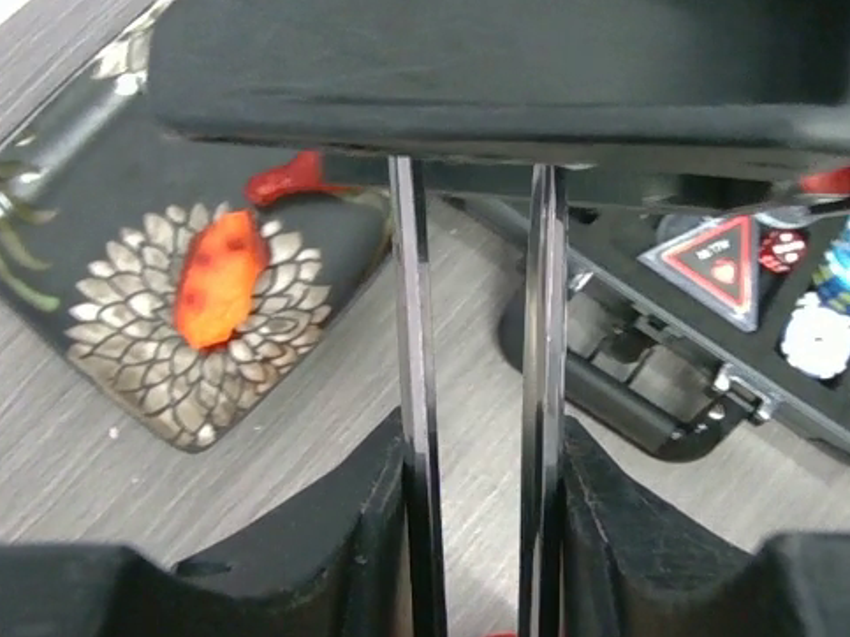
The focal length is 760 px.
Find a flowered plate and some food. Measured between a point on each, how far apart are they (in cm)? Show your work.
Flowered plate: at (76, 213), depth ≈ 40.9 cm
Food: at (227, 257), depth ≈ 40.0 cm
Offset across the image ≈ 8.9 cm
Depth offset = 40.9 - 40.0 = 0.9 cm
Distance = √(offset across the image² + depth offset²) = √(8.9² + 0.9²) = 8.9 cm
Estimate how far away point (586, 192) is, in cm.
14.5
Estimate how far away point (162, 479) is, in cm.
41.0
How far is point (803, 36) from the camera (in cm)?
7.6
